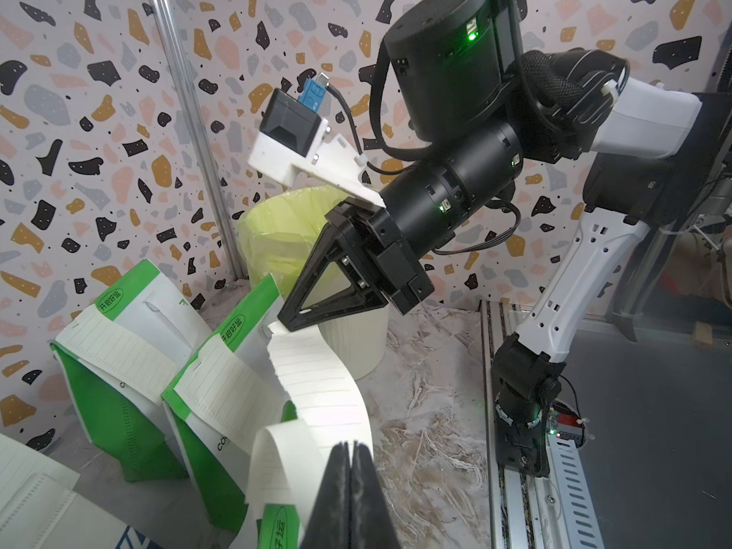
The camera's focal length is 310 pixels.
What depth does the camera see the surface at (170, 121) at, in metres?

~0.709 metres.

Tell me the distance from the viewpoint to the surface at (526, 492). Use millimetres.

~442 millimetres.

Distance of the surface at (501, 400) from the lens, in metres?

~0.510 metres.

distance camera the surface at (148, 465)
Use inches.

~16.6 inches.

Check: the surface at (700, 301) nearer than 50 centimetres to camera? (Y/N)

N.

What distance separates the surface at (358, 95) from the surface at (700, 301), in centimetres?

~83.7 centimetres.

